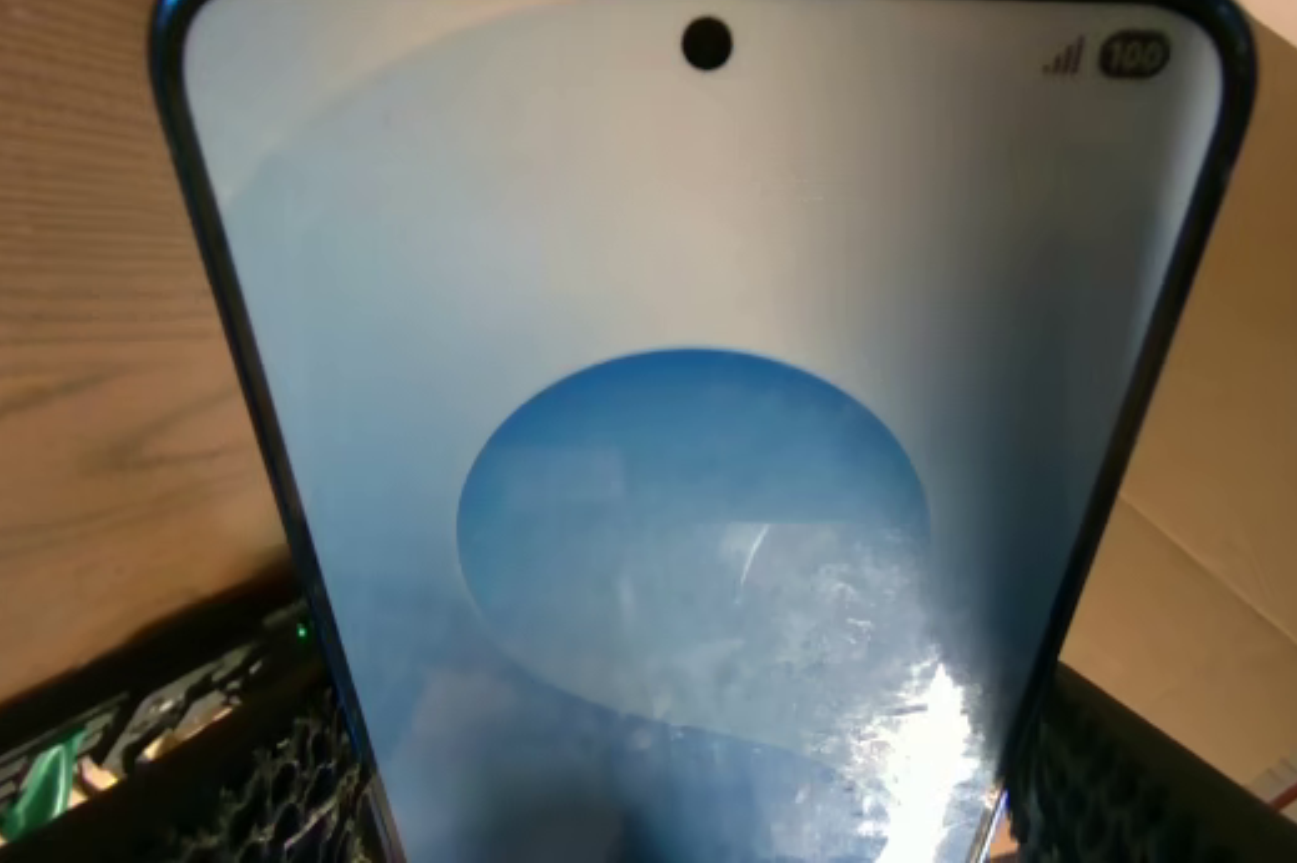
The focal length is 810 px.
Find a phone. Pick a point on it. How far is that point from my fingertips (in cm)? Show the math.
Where the fingertips would meet: pixel (690, 702), depth ≈ 9.5 cm
Phone: pixel (692, 340), depth ≈ 6.7 cm
Forward = object depth − fingertip depth = 6.7 − 9.5 = -2.8 cm
Right of the fingertips ≈ 0.0 cm
Down from the fingertips ≈ -4.0 cm
Straight-line distance = √(forward² + right² + down²) = √((-2.8)² + 0.0² + (-4.0)²) = 4.9 cm
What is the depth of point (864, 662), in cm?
8.2
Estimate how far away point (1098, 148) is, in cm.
5.8
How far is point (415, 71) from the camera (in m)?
0.06
